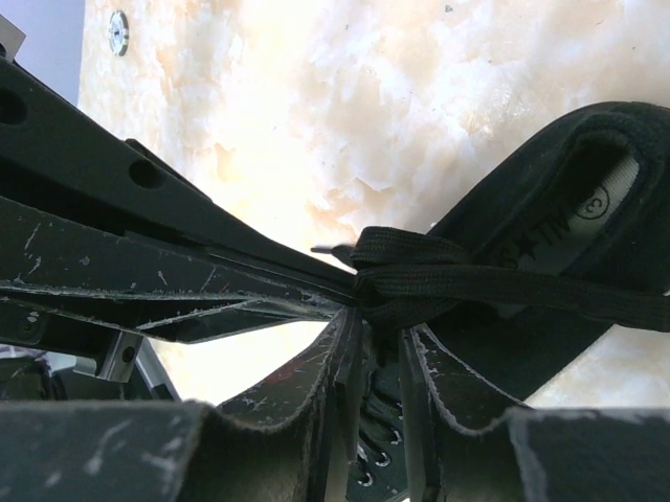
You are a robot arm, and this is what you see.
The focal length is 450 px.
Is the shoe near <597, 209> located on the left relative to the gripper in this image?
Nope
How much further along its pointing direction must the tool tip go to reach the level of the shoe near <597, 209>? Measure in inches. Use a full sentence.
Projected onto the approach axis, the distance from the fingertips to the shoe near <597, 209> comes to 0.3 inches.
